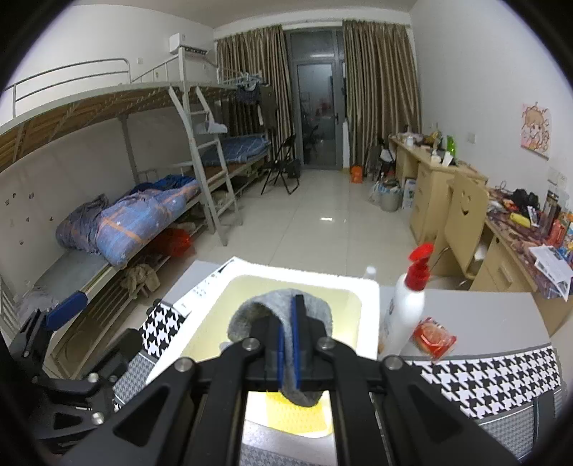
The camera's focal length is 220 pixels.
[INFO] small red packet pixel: column 433, row 335
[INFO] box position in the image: column 362, row 315
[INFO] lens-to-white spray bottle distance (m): 0.217
